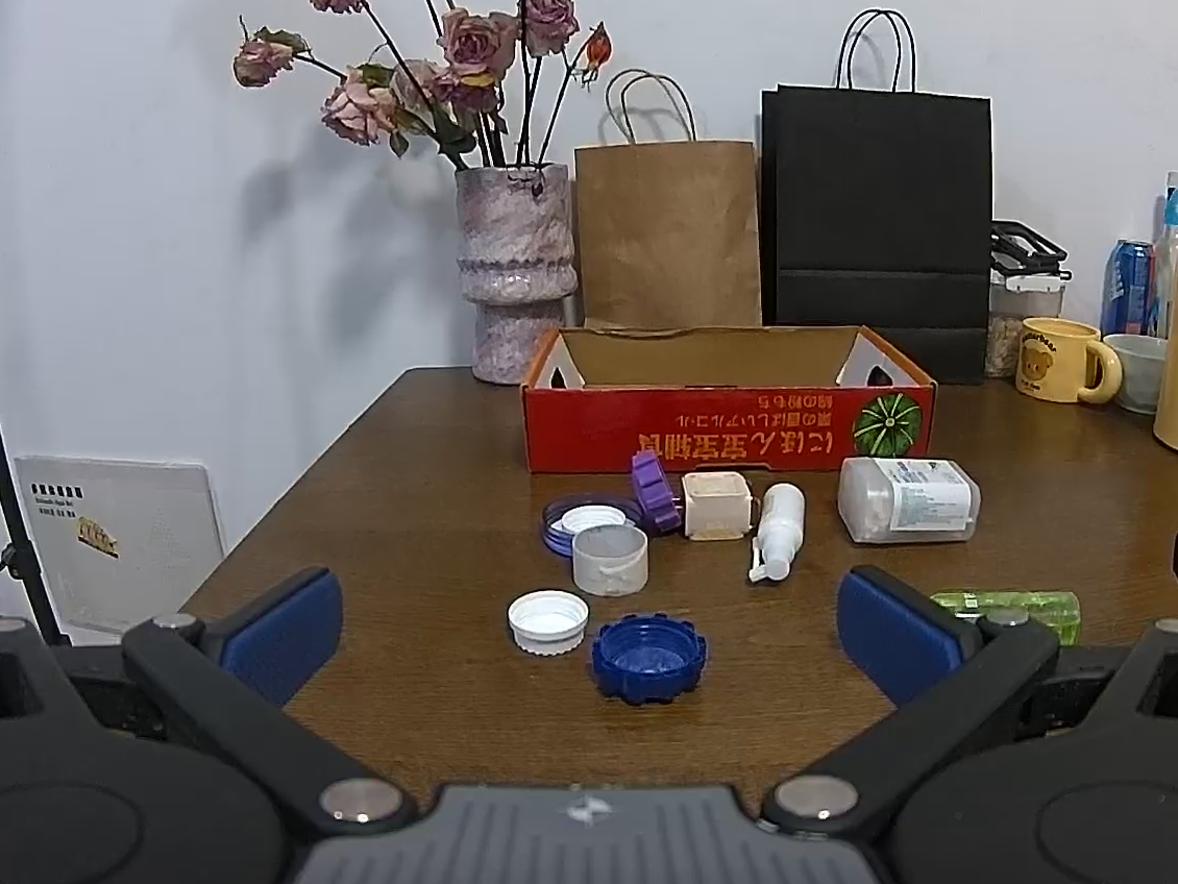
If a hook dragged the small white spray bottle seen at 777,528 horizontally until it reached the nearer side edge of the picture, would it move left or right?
Right
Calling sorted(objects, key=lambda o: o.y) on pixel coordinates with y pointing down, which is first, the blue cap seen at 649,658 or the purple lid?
The purple lid
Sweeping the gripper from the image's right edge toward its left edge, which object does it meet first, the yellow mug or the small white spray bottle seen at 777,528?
The yellow mug
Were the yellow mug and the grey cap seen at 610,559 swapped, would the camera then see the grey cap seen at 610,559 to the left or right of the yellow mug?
Right
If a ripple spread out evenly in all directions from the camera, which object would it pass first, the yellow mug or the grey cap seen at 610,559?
The grey cap
